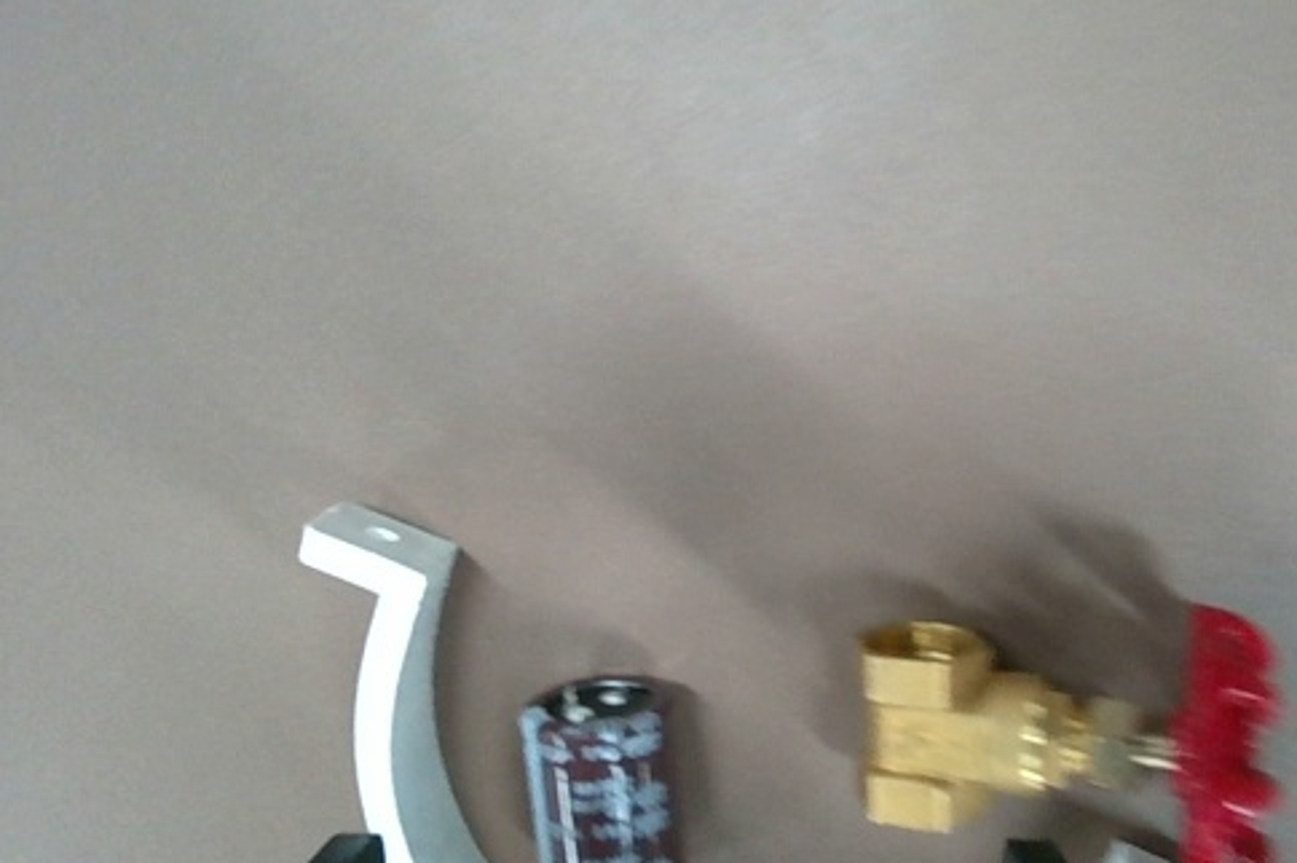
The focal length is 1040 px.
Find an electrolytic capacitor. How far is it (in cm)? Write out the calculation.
Pixel: (601, 810)
Edge pixels: (532, 820), (676, 807)
Apparent size = √((676 − 532)² + (820 − 807)²) = 145 px
Actual size ≈ 2.8 cm
Depth = focal length × actual size ÷ apparent size = 1040 × 2.8 ÷ 145 = 20.1 cm
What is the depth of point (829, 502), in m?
0.211
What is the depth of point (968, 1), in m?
0.190
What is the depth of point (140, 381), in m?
0.224
